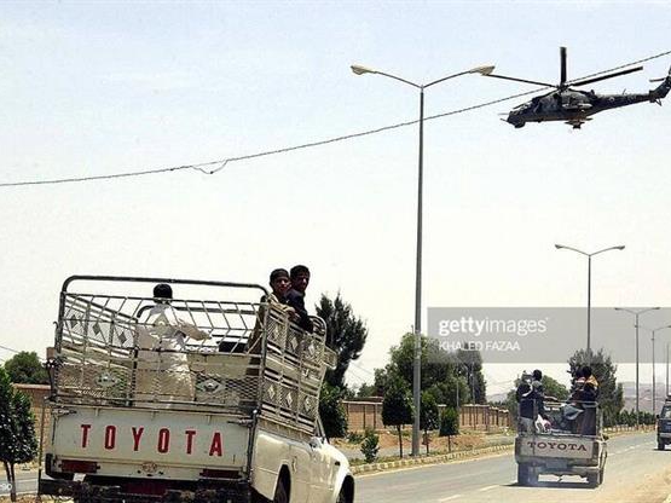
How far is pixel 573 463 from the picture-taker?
29.5 meters

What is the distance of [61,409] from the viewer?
40.2ft

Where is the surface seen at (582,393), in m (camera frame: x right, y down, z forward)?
(5.56, 3.20, 30.28)

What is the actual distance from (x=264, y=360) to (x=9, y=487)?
1431cm

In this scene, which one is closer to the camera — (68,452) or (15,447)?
(68,452)

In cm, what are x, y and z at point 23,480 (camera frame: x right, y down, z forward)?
(-688, 505, 2975)

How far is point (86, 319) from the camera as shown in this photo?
12.7 meters

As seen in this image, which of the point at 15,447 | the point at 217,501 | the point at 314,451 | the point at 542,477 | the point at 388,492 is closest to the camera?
the point at 217,501

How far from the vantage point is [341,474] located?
14.8 meters

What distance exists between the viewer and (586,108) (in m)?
24.5

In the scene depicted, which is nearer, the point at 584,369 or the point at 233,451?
the point at 233,451

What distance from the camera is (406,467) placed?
130 feet

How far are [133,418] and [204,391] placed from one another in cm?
69

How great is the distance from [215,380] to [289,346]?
1091 mm

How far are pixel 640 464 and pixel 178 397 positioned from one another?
33419 millimetres

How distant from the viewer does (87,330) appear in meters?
12.7

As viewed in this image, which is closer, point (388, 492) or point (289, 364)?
point (289, 364)

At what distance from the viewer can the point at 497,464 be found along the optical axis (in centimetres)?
4316

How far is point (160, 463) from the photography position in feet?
39.1

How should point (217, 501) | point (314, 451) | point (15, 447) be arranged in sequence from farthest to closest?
point (15, 447) > point (314, 451) > point (217, 501)

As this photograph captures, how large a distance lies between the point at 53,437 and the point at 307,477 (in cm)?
262

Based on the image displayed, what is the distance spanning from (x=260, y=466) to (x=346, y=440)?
51.8 metres

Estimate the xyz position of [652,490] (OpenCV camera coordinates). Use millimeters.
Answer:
(6703, 5054, 28395)
